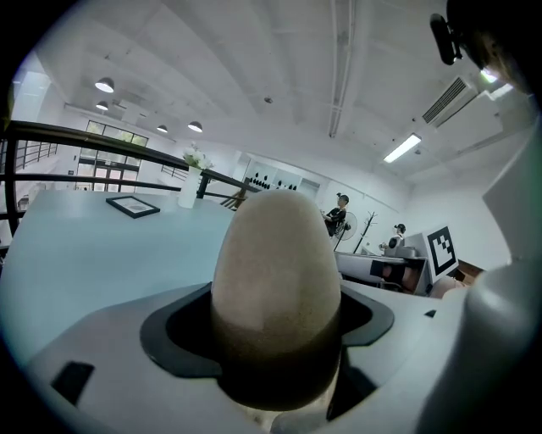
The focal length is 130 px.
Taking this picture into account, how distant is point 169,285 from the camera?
8.23 inches

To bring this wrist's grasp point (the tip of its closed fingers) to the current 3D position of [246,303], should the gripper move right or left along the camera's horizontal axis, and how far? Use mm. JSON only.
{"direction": "left", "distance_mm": 24}

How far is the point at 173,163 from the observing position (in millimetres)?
746

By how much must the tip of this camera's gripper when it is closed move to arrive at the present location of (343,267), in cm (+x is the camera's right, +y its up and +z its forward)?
(8.7, -1.2, 3.8)

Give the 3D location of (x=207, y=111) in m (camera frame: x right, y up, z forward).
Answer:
(-2.399, 4.058, 3.770)

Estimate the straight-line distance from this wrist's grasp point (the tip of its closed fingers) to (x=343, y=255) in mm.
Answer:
98

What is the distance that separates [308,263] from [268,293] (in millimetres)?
32

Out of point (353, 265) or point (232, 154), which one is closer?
point (353, 265)

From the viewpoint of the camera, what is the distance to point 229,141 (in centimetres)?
415.4

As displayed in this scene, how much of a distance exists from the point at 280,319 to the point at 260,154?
14.523 feet

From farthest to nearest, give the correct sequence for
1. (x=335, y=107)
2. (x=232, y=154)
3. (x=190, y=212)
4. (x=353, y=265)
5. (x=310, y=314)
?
1. (x=232, y=154)
2. (x=335, y=107)
3. (x=190, y=212)
4. (x=353, y=265)
5. (x=310, y=314)

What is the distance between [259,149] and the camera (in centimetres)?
394.3

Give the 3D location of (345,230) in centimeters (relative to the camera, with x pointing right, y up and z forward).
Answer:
(206.5, -37.6, 320.1)

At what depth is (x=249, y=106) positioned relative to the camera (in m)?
3.303

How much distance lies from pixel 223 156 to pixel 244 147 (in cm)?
96.3

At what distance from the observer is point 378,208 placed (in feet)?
9.988

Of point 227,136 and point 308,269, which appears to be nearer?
point 308,269

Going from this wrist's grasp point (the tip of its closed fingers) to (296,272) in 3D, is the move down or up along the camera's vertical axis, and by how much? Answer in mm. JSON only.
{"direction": "up", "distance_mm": 19}

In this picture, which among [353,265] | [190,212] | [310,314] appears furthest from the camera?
[190,212]

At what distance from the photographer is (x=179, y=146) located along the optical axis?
457.7cm

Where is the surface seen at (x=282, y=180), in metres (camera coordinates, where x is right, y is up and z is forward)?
(0.495, 1.566, 5.235)

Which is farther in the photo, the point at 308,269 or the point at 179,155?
the point at 179,155

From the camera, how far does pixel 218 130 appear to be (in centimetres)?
415.8

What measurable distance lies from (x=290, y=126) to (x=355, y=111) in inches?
82.17

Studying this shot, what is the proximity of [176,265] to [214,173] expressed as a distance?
3.619ft

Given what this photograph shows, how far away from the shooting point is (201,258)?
34.3cm

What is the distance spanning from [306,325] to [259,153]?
4.445 meters
